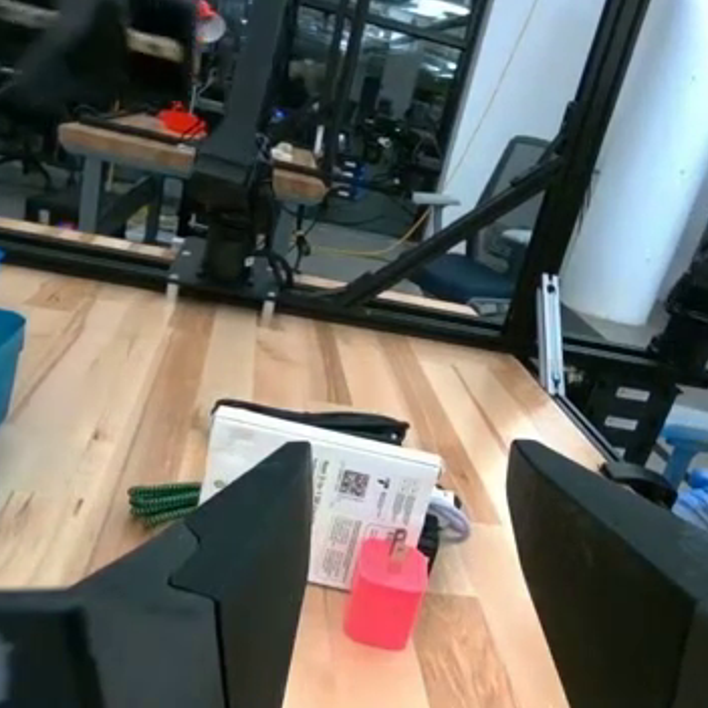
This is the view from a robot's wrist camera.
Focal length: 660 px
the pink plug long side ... 2 inches
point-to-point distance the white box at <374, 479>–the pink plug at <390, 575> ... 2 inches
